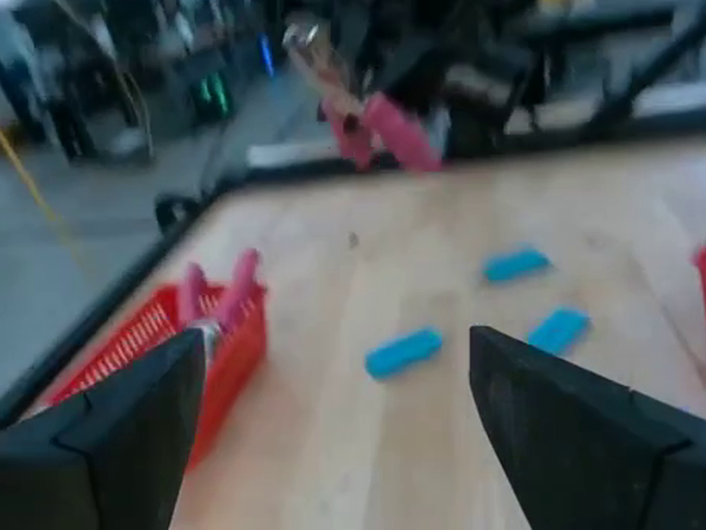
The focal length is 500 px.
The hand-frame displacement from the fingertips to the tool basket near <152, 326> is 12.3 centimetres to the left, 14.2 centimetres down and 27.8 centimetres forward.
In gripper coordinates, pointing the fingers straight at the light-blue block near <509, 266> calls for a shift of 17.8 centimetres to the right and 9.6 centimetres down.
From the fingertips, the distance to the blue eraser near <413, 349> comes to 27.2 centimetres.
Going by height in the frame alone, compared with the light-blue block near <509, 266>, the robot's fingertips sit lower.
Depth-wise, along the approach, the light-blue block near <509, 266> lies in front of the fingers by 29.9 centimetres.
